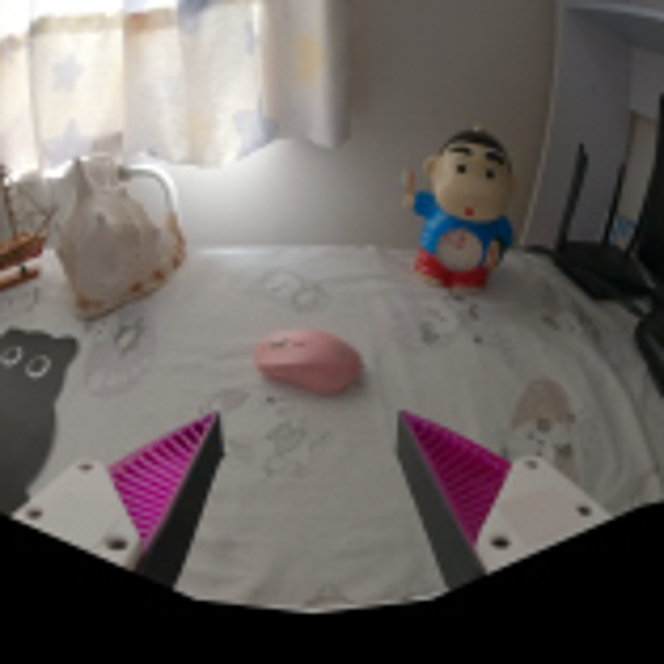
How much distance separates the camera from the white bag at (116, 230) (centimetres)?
~39.4 cm
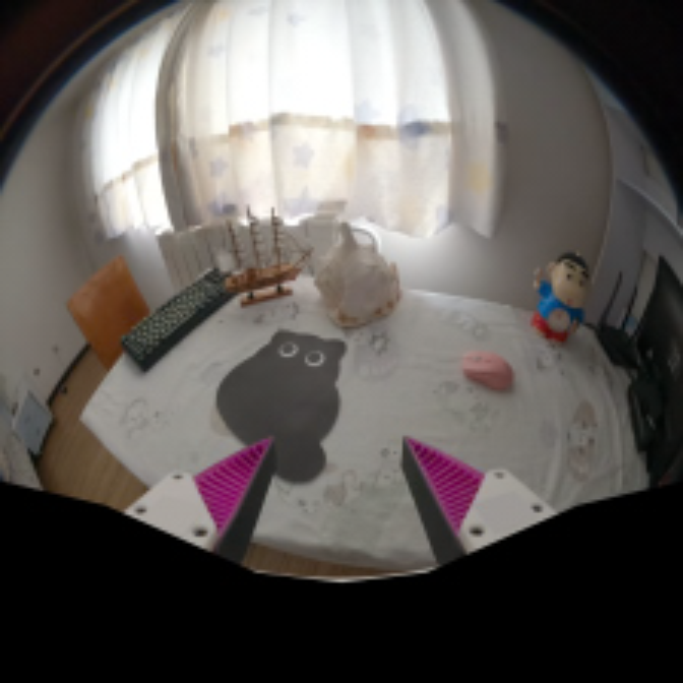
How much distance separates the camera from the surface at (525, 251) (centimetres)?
~70.5 cm
